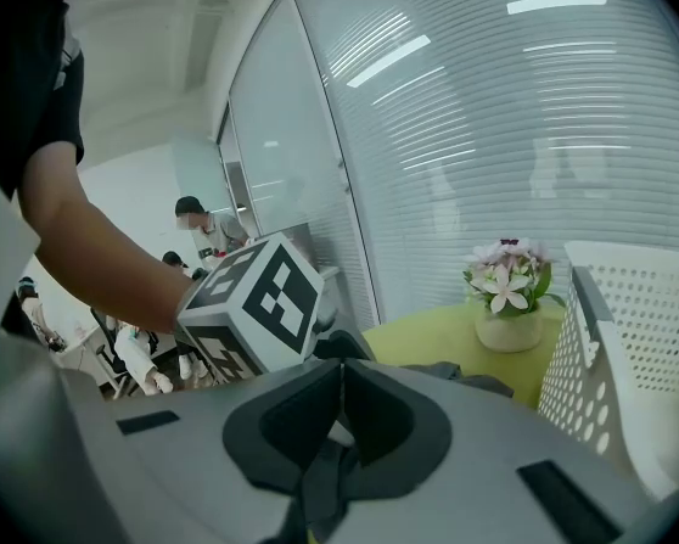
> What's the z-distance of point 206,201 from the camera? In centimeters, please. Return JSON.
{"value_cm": 188.9}
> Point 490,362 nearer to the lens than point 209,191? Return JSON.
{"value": true}
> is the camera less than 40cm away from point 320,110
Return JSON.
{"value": false}
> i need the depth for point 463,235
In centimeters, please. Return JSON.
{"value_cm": 45.6}
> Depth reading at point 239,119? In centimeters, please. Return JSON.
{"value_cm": 109.7}
